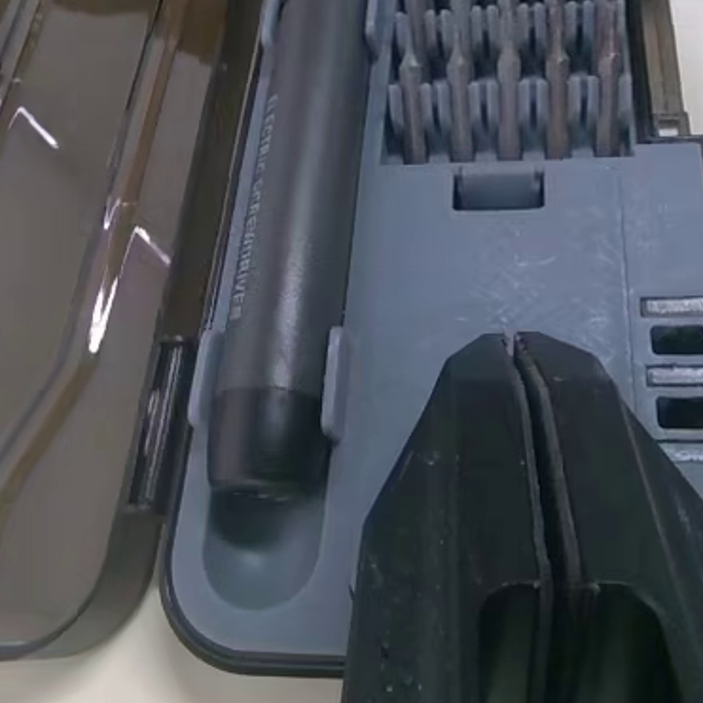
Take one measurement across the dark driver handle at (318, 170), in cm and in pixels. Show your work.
Physical size ≈ 1.4 cm
Endpoints: (265, 164), (357, 175)
Size in the image = √((357 - 265)² + (175 - 164)²) = 93 px
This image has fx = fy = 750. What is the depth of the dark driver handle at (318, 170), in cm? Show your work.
Depth = focal length × physical size / size in the image = 750 × 1.4 / 93 = 11.3 cm
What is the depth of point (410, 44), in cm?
12.8
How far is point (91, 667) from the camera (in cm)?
10.8
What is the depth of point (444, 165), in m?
0.118
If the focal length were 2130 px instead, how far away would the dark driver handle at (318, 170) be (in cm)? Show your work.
Depth = focal length × physical size / size in the image = 2130 × 1.4 / 93 = 32.1 cm
